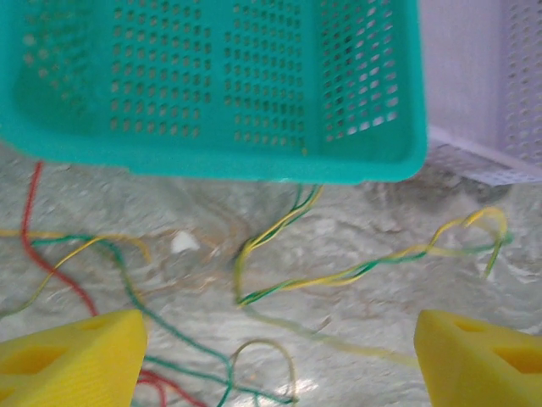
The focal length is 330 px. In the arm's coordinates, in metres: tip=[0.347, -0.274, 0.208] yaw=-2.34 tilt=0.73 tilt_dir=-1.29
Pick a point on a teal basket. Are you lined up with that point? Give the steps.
Teal basket: at (301, 91)
Going straight down, the gripper lands at: (182, 284)
Offset right in the picture ≈ 0.102 m
Offset up in the picture ≈ 0.181 m
Picture right, in the arm's axes = (cos(yaw), sin(yaw)) = (cos(-2.34), sin(-2.34)) = (-0.696, -0.718)
Picture up, in the arm's axes = (-sin(yaw), cos(yaw)) = (0.718, -0.696)
Move = offset right × picture right + offset up × picture up = 0.102 × (-0.696, -0.718) + 0.181 × (0.718, -0.696) = (0.059, -0.199) m
Goal = tip + move = (0.347, -0.274) + (0.059, -0.199) = (0.406, -0.473) m
Length of the move = √(0.059² + (-0.199)²) = 0.208 m
Lined up (within 0.02 m)? 0.208 ≥ 0.02, so no
